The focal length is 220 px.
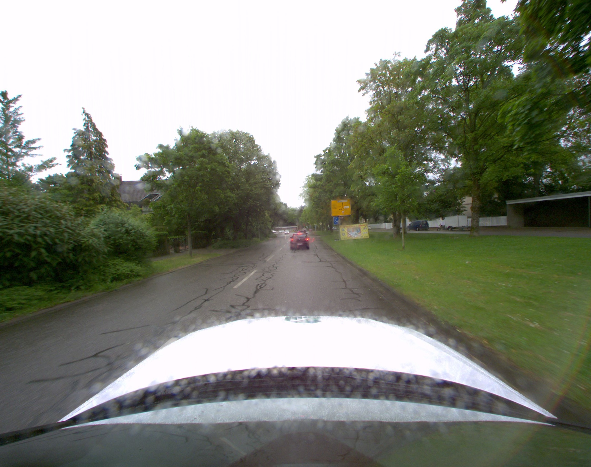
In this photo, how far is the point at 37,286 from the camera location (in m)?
5.63

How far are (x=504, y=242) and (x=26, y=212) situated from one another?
1945 centimetres

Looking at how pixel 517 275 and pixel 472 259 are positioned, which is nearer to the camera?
pixel 517 275

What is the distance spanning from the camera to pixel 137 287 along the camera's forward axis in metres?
7.39

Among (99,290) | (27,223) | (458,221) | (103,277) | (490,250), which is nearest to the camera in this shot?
(27,223)

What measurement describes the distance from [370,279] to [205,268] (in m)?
7.87

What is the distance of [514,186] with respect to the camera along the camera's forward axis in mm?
30410

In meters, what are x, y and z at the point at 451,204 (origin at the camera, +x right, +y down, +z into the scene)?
(26.90, -4.75, 39.14)

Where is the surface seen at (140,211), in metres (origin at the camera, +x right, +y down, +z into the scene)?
(-24.22, -3.10, 33.70)

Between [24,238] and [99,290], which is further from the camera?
[99,290]

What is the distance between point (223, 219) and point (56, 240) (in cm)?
2485

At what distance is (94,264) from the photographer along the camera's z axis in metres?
7.08

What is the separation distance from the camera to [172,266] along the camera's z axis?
37.5ft

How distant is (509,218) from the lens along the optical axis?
27.7 m

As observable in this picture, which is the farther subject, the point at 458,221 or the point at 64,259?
the point at 458,221

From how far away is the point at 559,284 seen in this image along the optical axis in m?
4.64

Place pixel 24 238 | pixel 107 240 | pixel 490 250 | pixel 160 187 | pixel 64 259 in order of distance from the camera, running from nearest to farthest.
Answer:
pixel 24 238 < pixel 64 259 < pixel 107 240 < pixel 490 250 < pixel 160 187

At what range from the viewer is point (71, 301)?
19.1ft

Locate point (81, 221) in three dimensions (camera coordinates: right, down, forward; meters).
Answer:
(-7.28, -0.36, 7.36)

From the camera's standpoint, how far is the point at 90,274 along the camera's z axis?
22.6 feet

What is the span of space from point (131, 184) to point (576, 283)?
2030 inches

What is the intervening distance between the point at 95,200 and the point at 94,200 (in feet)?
3.32

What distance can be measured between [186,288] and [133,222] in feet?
14.8
